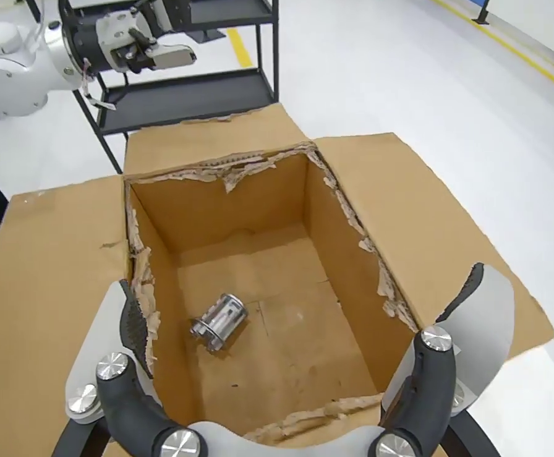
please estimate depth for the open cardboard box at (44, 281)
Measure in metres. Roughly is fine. 0.27
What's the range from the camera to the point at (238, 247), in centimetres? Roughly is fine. 47
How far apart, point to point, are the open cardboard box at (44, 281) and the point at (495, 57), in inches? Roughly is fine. 127
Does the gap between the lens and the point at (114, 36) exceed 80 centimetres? No.
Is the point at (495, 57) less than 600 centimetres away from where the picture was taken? Yes.
